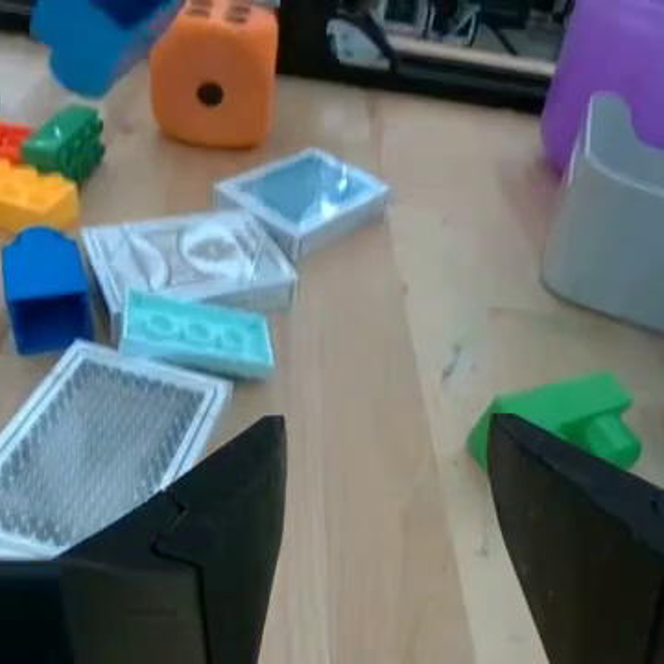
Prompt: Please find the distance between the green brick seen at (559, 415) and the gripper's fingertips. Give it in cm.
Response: Roughly 15.4 centimeters.

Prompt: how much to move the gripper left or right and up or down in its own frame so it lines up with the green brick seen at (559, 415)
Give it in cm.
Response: 8.2 centimeters right and 5.9 centimeters down.

